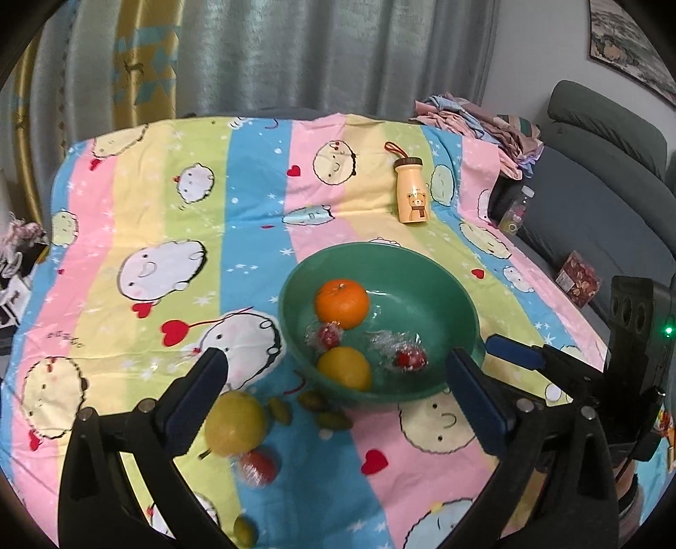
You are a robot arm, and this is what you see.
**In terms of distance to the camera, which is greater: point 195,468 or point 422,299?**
point 422,299

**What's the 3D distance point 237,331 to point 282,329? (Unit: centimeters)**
10.3

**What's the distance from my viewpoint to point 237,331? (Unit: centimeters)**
28.8

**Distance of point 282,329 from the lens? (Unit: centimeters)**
21.7

